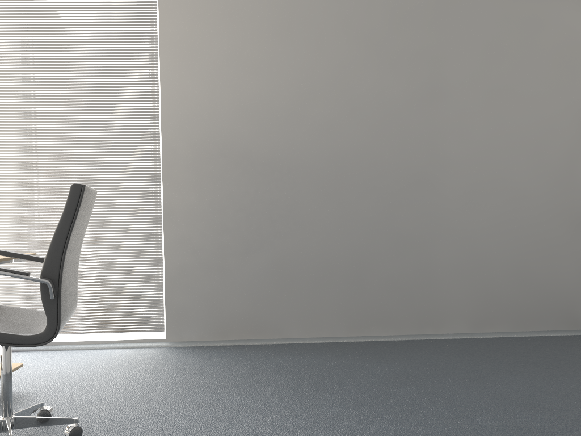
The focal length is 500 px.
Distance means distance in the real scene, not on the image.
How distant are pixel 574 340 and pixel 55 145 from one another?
3861 millimetres

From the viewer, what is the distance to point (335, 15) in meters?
3.56

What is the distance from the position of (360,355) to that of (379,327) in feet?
1.39

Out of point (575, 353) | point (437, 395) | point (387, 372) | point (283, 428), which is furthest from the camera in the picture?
point (575, 353)

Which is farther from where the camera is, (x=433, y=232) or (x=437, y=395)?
(x=433, y=232)

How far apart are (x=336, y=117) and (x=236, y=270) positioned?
1.29 m

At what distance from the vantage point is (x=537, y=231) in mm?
3628

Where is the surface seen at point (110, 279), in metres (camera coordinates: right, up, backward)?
(-1.28, -0.43, -3.58)

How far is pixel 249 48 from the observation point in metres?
3.54

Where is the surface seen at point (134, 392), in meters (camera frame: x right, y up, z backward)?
(-0.81, -0.91, -2.62)

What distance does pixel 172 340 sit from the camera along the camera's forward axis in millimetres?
3537

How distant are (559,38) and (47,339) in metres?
3.76

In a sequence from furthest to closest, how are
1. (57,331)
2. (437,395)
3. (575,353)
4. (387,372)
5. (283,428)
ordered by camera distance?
(575,353)
(387,372)
(437,395)
(283,428)
(57,331)

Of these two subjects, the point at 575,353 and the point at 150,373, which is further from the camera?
the point at 575,353

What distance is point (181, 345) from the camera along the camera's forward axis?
3.51 meters

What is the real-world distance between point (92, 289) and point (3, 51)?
5.87 ft

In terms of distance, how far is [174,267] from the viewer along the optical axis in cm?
353

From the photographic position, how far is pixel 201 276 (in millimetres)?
3541

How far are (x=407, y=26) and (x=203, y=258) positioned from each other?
7.17 feet

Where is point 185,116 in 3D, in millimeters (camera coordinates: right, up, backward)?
(-737, 709, -3524)

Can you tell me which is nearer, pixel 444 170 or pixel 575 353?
pixel 575 353

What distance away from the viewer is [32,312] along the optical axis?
2200 mm

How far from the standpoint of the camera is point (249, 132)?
11.6 feet
